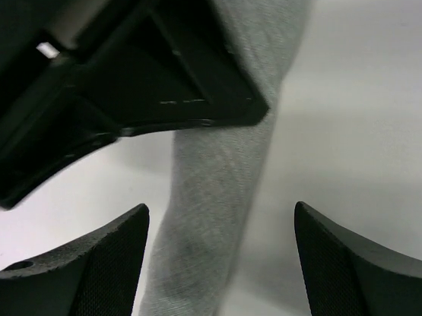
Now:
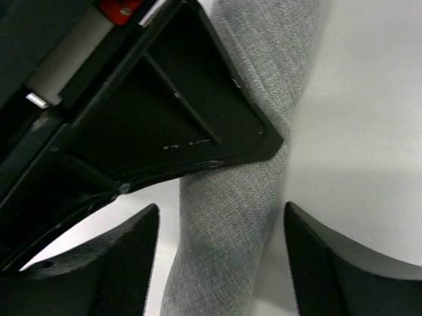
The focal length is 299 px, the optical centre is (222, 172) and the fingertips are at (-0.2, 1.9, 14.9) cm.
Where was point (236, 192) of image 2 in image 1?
[224, 151]
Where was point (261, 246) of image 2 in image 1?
[244, 202]
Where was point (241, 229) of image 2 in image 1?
[227, 185]
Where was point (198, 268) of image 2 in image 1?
[186, 218]
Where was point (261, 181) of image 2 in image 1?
[247, 143]
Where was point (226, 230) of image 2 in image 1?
[214, 185]
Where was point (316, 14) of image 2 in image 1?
out of view
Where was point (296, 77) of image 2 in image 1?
[283, 49]
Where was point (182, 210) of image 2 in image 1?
[175, 166]
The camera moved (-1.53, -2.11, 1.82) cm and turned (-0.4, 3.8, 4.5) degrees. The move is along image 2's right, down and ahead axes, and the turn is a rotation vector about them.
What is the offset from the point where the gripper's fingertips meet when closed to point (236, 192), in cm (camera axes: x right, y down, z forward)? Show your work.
Same point in image 1: (224, 151)
Lens distortion: small
With the camera's turn undone = (224, 151) rotated by (0.4, -3.8, -4.5) degrees = (202, 150)
Disparity in y = 150 - 192 = -42 px
Pixels from centre = 150 - 172 = -22 px
Depth = (focal length * move down - pixels from centre * move ahead) / disparity = (299 * (-2.11) - (-22) * 1.82) / (-42) = (-630.89 - (-40.04)) / (-42) = -590.85 / (-42) = 14.1 cm
Right of the camera = (x - centre x) * depth / focal length = (236 - 222) * 14.1 / 299 = 0.7 cm
Down from the camera = (y - centre y) * depth / focal length = (192 - 172) * 14.1 / 299 = 0.9 cm
From the fingertips = (right, down, depth) - fingertips = (0.7, 0.9, 14.1) - (-0.2, 1.9, 14.9) = (0.9, -1.0, -0.8) cm
Would the fingertips close on that exact spot? maybe
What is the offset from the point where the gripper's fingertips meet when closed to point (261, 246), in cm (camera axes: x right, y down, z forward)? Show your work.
Same point in image 1: (244, 202)
Lens distortion: small
With the camera's turn undone = (244, 202) rotated by (0.4, -3.8, -4.5) degrees = (226, 199)
Disparity in y = 199 - 246 = -47 px
Pixels from centre = 199 - 172 = 27 px
Depth = (focal length * move down - pixels from centre * move ahead) / disparity = (299 * (-2.11) - 27 * 1.82) / (-47) = (-630.89 - 49.14) / (-47) = -680.03 / (-47) = 14.5 cm
Right of the camera = (x - centre x) * depth / focal length = (261 - 222) * 14.5 / 299 = 1.9 cm
Down from the camera = (y - centre y) * depth / focal length = (246 - 172) * 14.5 / 299 = 3.6 cm
From the fingertips = (right, down, depth) - fingertips = (1.9, 3.6, 14.5) - (-0.2, 1.9, 14.9) = (2.1, 1.7, -0.4) cm
Would the fingertips close on that exact spot? maybe
